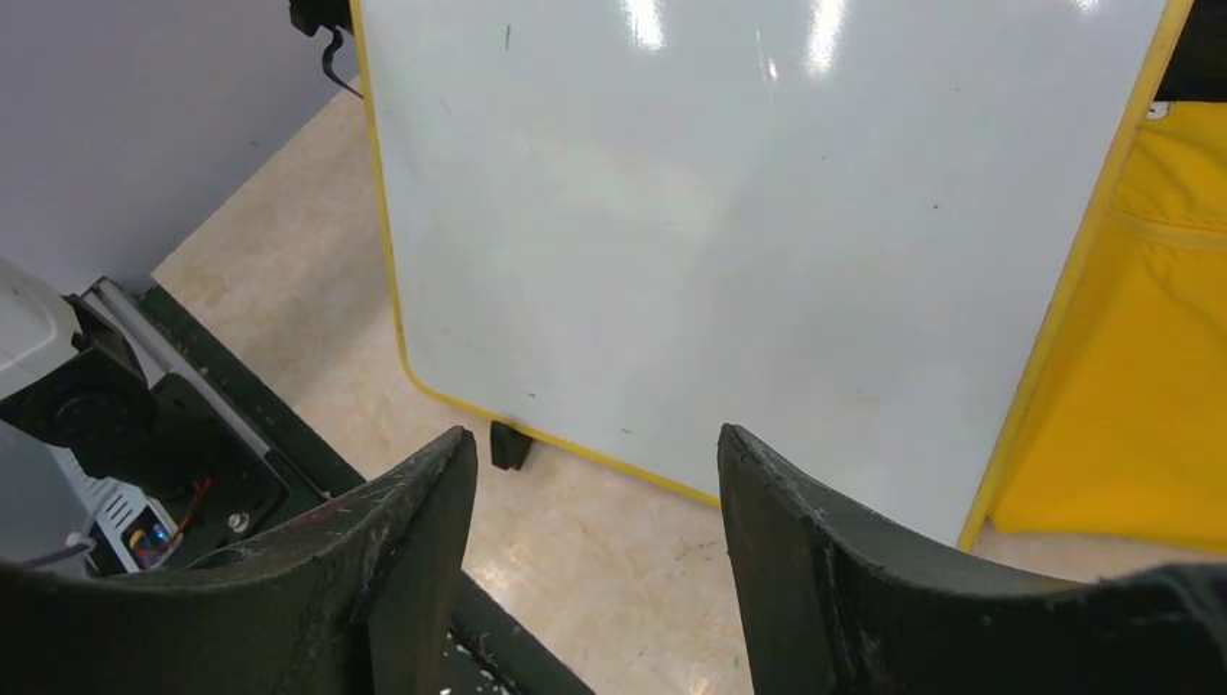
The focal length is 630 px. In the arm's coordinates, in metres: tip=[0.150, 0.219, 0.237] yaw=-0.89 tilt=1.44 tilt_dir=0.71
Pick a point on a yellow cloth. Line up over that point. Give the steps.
Yellow cloth: pixel (1117, 462)
Where the gripper would land: (719, 612)
Error right in the picture ~ 0.192 m
Error up in the picture ~ 0.045 m
Picture right, in the arm's axes = (cos(yaw), sin(yaw)) = (cos(-0.89), sin(-0.89)) = (0.629, -0.777)
Picture up, in the arm's axes = (-sin(yaw), cos(yaw)) = (0.777, 0.629)
Move = error right * picture right + error up * picture up = 0.192 * (0.629, -0.777) + 0.045 * (0.777, 0.629) = (0.156, -0.121) m
New position = tip + move = (0.150, 0.219) + (0.156, -0.121) = (0.306, 0.098) m
Distance to move = sqrt(0.156**2 + (-0.121)**2) = 0.197 m
Lined up before the move (within 0.02 m)? 0.197 >= 0.02, so no
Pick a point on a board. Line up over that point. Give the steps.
Board: pixel (738, 201)
Where the gripper would land: (719, 612)
Error right in the picture ~ 0.041 m
Error up in the picture ~ 0.135 m
Picture right, in the arm's axes = (cos(yaw), sin(yaw)) = (cos(-0.89), sin(-0.89)) = (0.629, -0.777)
Picture up, in the arm's axes = (-sin(yaw), cos(yaw)) = (0.777, 0.629)
Move = error right * picture right + error up * picture up = 0.041 * (0.629, -0.777) + 0.135 * (0.777, 0.629) = (0.131, 0.053) m
New position = tip + move = (0.150, 0.219) + (0.131, 0.053) = (0.281, 0.272) m
Distance to move = sqrt(0.131**2 + 0.053**2) = 0.141 m
Lined up before the move (within 0.02 m)? 0.141 >= 0.02, so no
